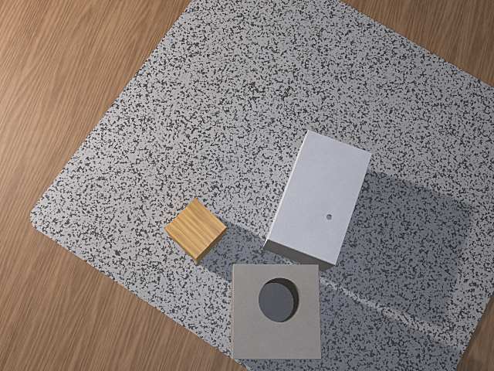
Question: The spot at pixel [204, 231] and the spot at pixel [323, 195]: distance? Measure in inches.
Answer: 4.2

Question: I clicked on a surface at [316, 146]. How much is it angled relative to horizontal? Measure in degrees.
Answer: 0

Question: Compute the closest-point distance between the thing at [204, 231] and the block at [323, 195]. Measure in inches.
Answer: 1.4

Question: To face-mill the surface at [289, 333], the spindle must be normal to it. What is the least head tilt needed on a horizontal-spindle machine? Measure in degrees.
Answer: 90

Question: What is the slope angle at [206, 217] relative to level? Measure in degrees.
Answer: 0

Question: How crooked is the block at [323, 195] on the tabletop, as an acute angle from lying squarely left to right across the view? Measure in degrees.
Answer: 69

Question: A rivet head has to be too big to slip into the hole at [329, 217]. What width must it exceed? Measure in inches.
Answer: 0.2

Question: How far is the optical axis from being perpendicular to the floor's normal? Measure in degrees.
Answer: 75

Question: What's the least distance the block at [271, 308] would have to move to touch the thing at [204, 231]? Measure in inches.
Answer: 1.1

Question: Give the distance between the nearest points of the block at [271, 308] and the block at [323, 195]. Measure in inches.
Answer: 0.3

